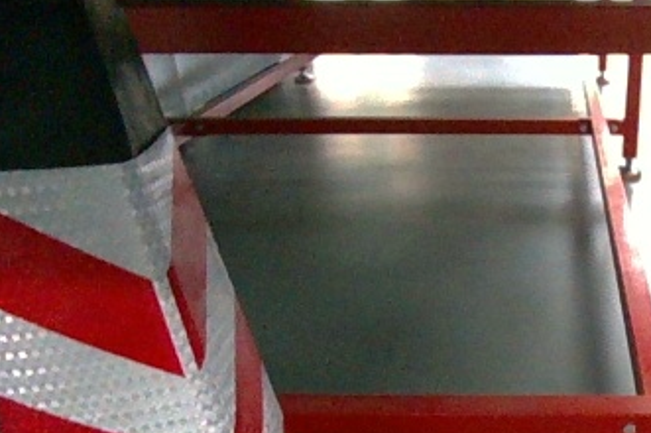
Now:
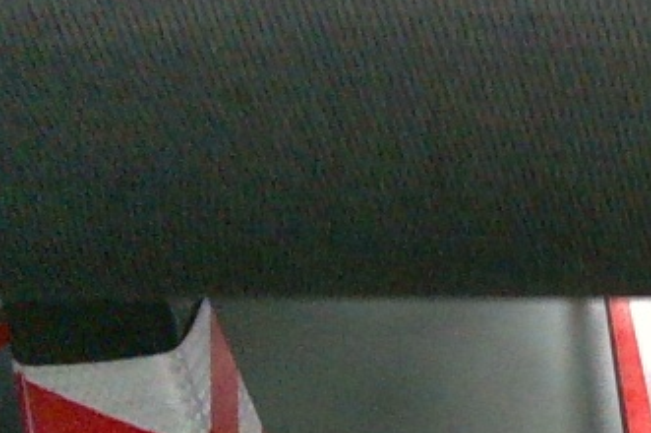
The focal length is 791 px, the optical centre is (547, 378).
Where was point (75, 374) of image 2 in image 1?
[12, 185]
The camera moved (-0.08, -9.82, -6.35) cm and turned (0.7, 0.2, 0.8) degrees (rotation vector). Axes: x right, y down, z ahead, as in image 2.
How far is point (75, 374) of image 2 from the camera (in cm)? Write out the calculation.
In image 1: (12, 185)
Lens distortion: small
Corrected for the turn = (12, 185) rotated by (-0.7, -0.2, -0.8) degrees = (7, 202)
Shift in y = 202 - 374 = -172 px
Pixels from centre = 202 - 378 = -176 px
Depth = (focal length * move down - pixels from centre * move ahead) / shift = (791 * (-9.82) - (-176) * (-6.35)) / (-172) = (-7767.62 - 1117.6) / (-172) = -8885.22 / (-172) = 51.7 cm
